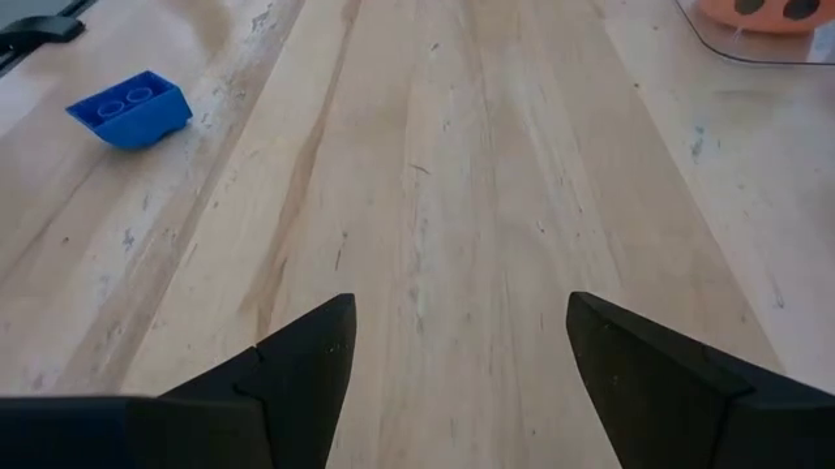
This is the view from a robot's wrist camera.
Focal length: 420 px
(1) open gripper how much for the big blue brick @ <137, 111> (centimetres)?
Solution: 4.6 centimeters
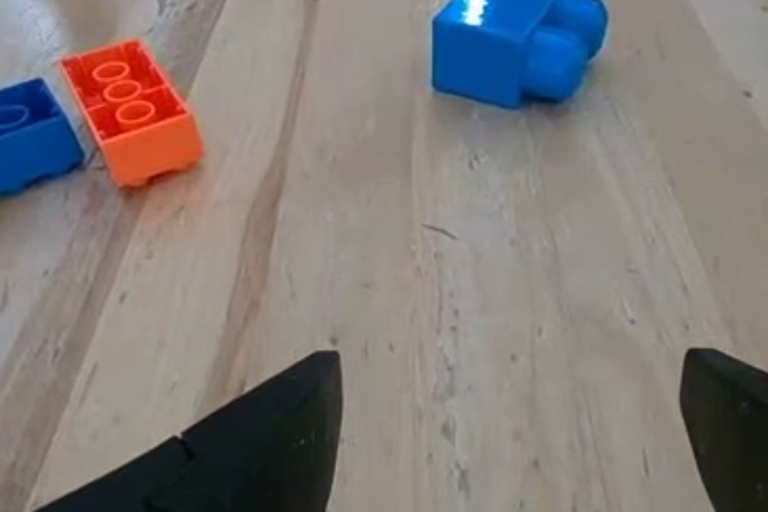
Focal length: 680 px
(2) open gripper how much for the orange brick @ <139, 118> (centimetres)?
Solution: 3.2 centimeters
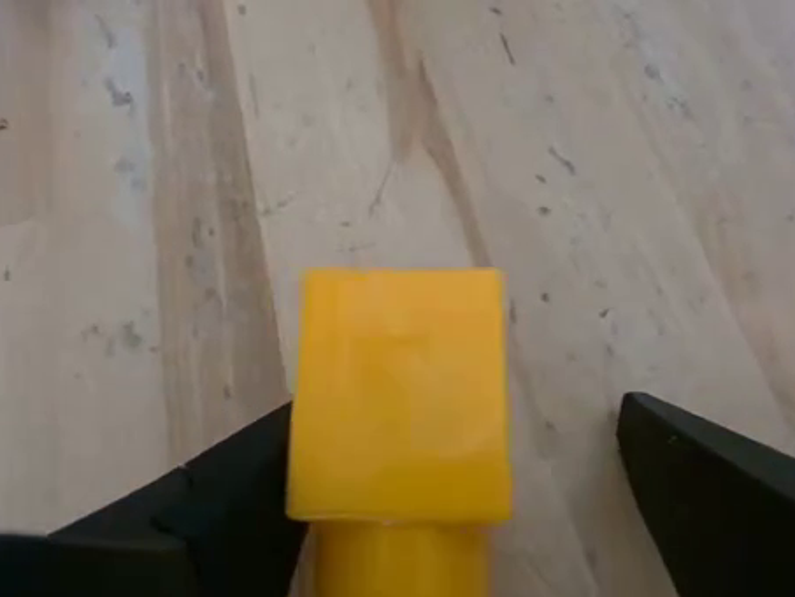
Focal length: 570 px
(3) open gripper how much for the yellow brick @ <401, 402> (centimetres)?
Solution: 2.9 centimeters
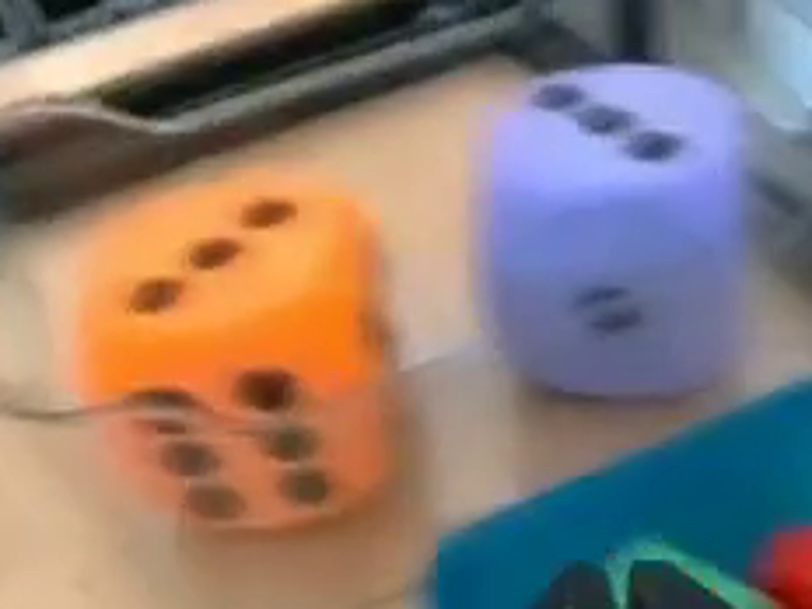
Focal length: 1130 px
(4) open gripper how much for the orange dotted die @ <232, 355> (centimetres)?
Solution: 8.2 centimeters
